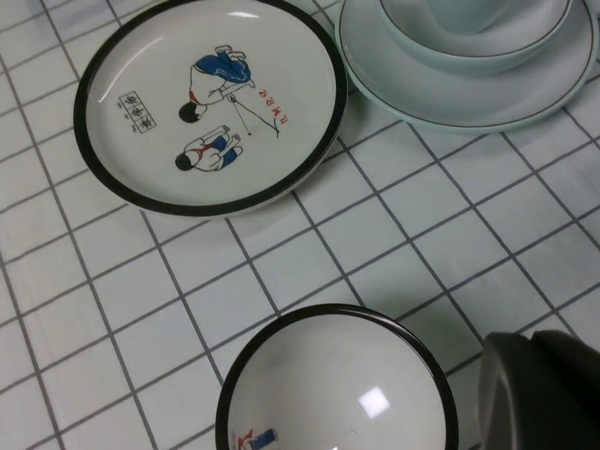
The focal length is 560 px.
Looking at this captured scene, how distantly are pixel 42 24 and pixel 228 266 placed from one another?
0.878 ft

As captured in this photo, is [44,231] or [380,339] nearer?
[380,339]

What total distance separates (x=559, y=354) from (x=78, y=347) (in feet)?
1.004

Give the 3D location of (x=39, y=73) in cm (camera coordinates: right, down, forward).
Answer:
(-20.0, -11.6, 43.9)

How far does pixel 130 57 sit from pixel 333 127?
0.553ft

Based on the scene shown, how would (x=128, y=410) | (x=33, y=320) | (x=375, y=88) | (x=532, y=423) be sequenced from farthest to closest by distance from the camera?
(x=375, y=88) > (x=33, y=320) > (x=128, y=410) > (x=532, y=423)

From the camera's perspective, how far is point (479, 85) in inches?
15.64

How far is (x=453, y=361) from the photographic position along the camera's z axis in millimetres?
322

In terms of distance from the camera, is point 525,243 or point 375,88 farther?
point 375,88

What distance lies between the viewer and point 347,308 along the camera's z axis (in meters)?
0.285

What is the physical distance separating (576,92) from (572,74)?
2.1 centimetres

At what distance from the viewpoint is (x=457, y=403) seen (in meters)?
0.312

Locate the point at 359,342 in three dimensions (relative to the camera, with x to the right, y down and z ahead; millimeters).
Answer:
(31, 61, 293)

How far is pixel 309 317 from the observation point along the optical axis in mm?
284

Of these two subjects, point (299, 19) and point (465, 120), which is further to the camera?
point (299, 19)

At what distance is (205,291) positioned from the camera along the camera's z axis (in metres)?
0.353

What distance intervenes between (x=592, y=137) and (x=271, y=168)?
0.215 m

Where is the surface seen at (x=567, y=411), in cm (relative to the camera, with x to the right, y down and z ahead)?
(4.1, 2.9, 8.7)

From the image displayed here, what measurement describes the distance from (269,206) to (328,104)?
81 millimetres

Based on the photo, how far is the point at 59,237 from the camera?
377 mm

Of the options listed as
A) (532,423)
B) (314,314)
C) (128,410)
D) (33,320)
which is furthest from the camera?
(33,320)

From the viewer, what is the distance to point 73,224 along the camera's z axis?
0.381 m

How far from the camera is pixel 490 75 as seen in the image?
399 millimetres
